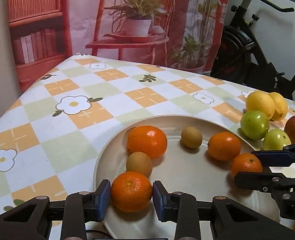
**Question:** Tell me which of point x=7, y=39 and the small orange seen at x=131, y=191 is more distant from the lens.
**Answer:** Point x=7, y=39.

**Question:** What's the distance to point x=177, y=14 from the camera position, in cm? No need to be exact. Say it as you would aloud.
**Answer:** Ninety-two centimetres.

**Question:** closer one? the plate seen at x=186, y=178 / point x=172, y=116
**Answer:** The plate seen at x=186, y=178.

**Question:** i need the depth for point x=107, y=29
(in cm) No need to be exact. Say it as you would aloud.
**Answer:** Seventy-three centimetres.

